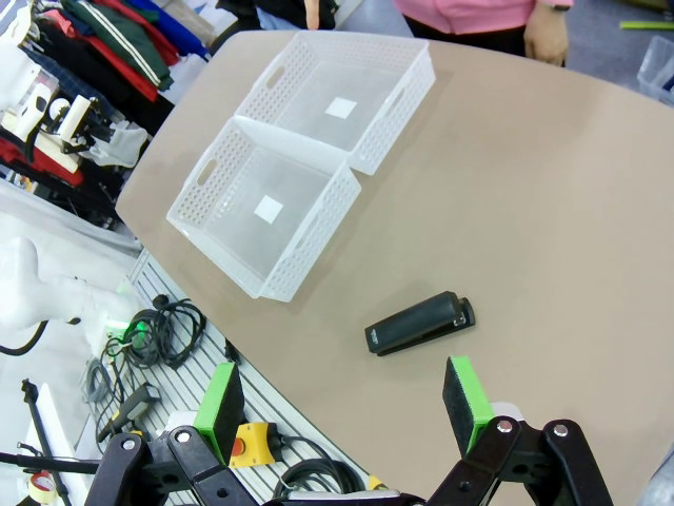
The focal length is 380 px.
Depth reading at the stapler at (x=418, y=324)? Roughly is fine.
38 cm.
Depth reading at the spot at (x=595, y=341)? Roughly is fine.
33 cm.
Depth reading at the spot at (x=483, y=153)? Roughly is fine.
46 cm.
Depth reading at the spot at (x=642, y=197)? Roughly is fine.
34 cm.
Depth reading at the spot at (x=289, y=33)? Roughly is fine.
79 cm.
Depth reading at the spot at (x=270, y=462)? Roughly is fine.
57 cm.
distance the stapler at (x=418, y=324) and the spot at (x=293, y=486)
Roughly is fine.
38 cm.
